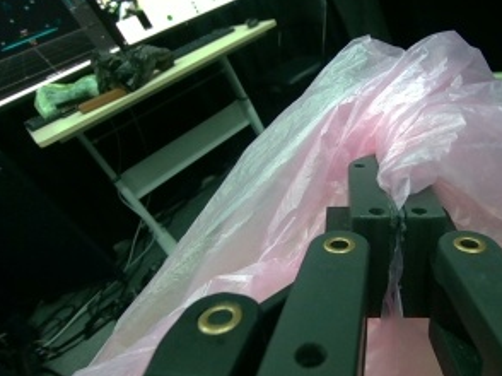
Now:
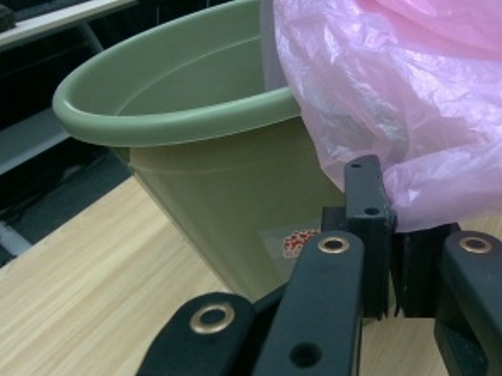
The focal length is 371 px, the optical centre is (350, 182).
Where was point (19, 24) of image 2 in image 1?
[176, 62]
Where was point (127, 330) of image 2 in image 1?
out of view
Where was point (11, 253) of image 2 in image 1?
[165, 252]
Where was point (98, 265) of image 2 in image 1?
hidden
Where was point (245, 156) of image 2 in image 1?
hidden
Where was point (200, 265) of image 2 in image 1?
hidden
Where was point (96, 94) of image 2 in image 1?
hidden
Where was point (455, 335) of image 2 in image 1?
on the gripper
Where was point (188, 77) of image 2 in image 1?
hidden
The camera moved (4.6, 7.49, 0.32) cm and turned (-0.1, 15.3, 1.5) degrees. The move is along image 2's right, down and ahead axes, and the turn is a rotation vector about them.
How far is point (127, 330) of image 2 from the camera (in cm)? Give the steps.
In image 1: out of view, so can't triangulate
Depth by eye ≈ 30.5 cm
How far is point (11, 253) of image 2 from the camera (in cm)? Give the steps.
In image 1: (165, 252)
Lens distortion: small
With the camera's turn undone = (165, 252) rotated by (0.1, -15.3, -1.5) degrees = (21, 272)
Disparity in y = 272 − 253 = 19 px
Pixels from centre = 272 − 182 = 90 px
Depth = (focal length × move down − pixels from centre × move ahead) / disparity = (371 × 7.49 − 90 × 0.32) / 19 = (2778.79 − 28.8) / 19 = 2749.99 / 19 = 144.7 cm
